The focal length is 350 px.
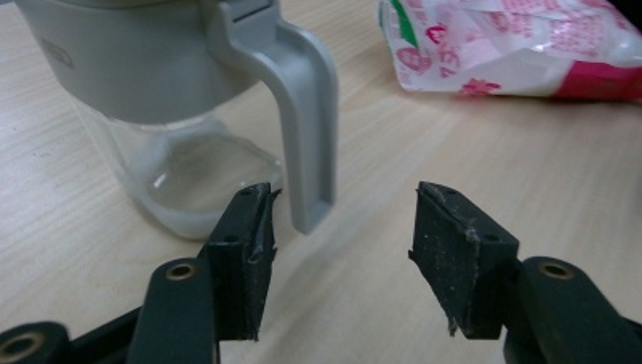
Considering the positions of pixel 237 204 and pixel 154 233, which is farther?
pixel 154 233

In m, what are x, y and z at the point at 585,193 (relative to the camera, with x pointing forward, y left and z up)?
(0.193, -0.147, -0.006)

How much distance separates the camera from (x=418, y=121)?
232mm

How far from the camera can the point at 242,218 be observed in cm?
8.0

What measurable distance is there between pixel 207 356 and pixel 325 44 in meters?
0.292

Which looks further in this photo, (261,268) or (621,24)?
(621,24)

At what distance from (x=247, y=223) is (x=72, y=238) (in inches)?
5.01

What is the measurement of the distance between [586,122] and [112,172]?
30.3cm

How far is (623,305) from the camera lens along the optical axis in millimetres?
149

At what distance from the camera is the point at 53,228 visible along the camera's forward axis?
6.31 inches

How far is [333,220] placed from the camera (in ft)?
0.564

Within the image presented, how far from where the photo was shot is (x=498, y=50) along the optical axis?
0.730 feet

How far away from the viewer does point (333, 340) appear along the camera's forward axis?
0.435 ft

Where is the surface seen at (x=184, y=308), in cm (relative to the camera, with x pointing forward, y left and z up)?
(5.7, 2.2, -2.1)

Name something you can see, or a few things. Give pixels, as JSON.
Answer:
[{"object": "jug", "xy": [162, 95]}]

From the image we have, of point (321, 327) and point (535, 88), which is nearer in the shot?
point (321, 327)

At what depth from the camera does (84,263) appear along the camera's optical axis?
149mm

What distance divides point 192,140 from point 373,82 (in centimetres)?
13.7
